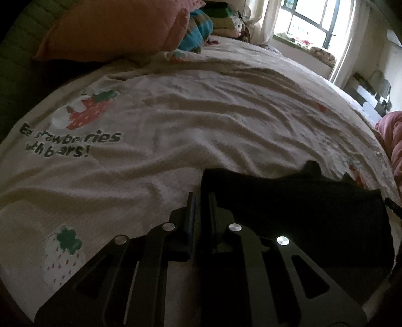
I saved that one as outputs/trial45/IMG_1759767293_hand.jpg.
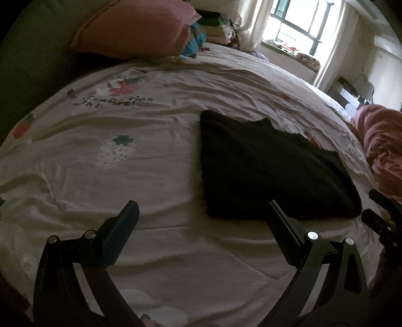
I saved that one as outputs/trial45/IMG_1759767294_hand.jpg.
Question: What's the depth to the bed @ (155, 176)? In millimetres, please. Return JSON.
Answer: {"answer_mm": 205}

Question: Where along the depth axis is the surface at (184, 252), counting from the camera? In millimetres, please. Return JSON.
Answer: {"answer_mm": 142}

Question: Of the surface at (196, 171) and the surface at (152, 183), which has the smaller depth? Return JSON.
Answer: {"answer": "surface at (152, 183)"}

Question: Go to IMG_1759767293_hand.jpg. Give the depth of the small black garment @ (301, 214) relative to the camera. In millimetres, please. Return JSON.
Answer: {"answer_mm": 131}

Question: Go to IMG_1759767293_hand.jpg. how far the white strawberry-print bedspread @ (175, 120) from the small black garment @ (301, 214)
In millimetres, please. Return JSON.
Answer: {"answer_mm": 198}

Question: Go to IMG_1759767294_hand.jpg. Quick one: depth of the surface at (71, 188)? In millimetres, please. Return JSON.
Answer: {"answer_mm": 152}

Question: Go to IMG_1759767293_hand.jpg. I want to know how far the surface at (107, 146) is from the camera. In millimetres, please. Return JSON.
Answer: {"answer_mm": 169}

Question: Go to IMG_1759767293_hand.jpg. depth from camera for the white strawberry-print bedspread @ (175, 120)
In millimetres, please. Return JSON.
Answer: {"answer_mm": 212}

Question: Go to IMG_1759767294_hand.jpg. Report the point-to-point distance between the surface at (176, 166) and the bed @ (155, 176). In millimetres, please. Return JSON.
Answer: {"answer_mm": 35}

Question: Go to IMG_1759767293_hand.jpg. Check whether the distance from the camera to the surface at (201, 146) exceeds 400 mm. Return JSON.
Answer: {"answer": false}

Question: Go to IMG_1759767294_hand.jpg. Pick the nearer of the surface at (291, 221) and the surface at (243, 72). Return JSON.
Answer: {"answer": "surface at (291, 221)"}

